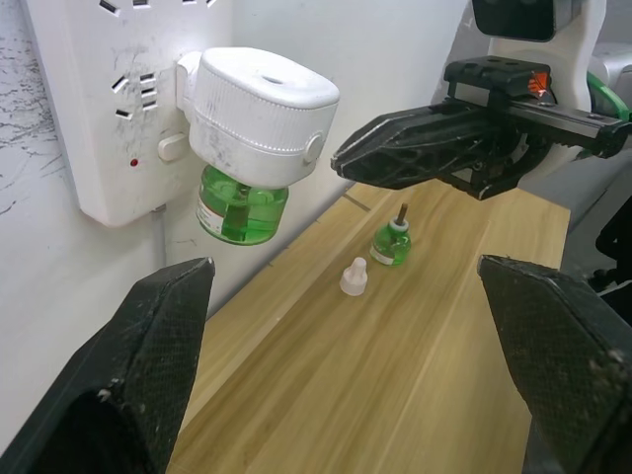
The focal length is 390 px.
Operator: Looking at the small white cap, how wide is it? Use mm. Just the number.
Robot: 28
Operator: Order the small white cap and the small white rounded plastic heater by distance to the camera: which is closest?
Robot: small white rounded plastic heater
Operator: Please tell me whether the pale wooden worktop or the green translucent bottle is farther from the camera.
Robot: pale wooden worktop
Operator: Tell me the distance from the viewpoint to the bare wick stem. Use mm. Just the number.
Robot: 426
